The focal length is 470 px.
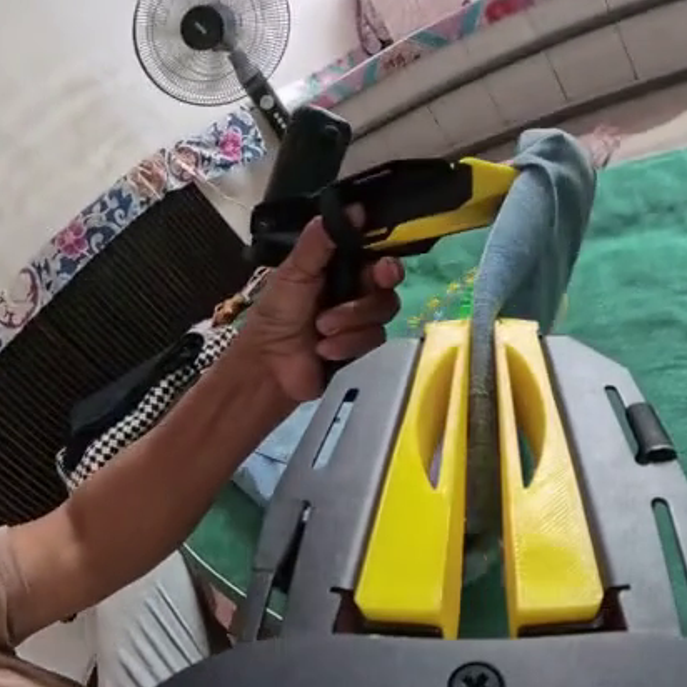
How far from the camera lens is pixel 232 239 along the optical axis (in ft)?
5.891

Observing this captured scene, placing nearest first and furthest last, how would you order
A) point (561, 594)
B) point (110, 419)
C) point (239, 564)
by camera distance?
point (561, 594) < point (239, 564) < point (110, 419)

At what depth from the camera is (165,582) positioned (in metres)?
0.679

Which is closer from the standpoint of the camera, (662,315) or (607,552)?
(607,552)

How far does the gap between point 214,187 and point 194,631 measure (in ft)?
5.058

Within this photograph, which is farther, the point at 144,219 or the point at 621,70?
the point at 144,219

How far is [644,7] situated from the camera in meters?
0.957

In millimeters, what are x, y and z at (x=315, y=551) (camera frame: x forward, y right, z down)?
(72, -6, 32)

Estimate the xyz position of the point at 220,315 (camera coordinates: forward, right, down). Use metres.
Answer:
(1.546, -0.402, -0.087)

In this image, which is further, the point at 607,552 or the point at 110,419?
the point at 110,419

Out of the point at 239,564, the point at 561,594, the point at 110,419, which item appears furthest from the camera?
the point at 110,419

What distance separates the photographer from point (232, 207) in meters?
1.835

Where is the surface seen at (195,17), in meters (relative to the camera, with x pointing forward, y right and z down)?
(1.243, -0.514, -0.954)

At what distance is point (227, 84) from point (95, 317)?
85.4cm

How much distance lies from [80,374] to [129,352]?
7.05 inches

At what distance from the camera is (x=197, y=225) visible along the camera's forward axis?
170.9cm

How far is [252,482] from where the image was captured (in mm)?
695

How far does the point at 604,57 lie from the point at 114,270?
67.41 inches

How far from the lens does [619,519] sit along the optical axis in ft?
0.201

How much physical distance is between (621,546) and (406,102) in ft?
6.008

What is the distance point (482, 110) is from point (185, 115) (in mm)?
1161

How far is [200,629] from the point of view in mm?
665

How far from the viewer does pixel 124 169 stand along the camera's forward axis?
1639 mm
